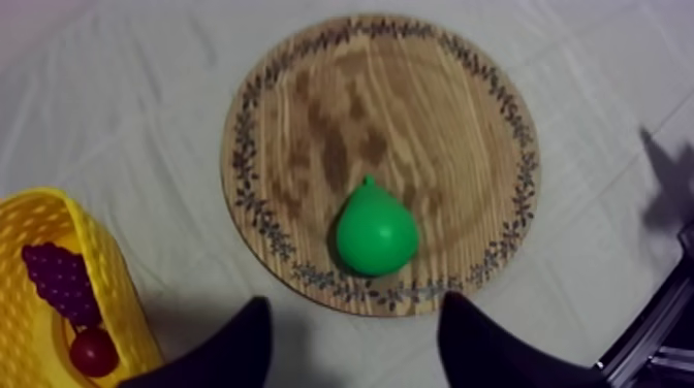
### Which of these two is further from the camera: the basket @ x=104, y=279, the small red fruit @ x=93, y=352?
The farther one is the small red fruit.

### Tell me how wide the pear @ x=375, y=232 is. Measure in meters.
Approximately 0.073 m.

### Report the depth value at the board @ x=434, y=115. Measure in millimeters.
It's about 402 mm away.

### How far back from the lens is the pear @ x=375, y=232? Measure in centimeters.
32.6 cm or so.

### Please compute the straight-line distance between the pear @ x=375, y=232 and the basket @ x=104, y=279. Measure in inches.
Estimated: 8.7 in.

